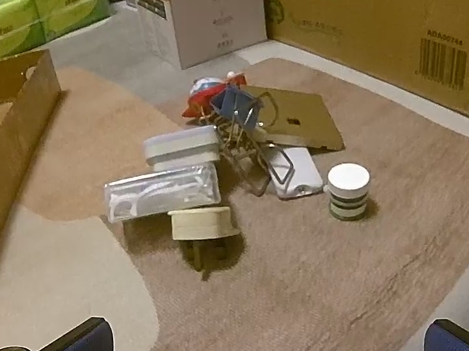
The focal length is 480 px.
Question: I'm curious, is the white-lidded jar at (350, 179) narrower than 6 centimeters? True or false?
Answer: True.

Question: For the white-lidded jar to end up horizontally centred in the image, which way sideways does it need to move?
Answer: left

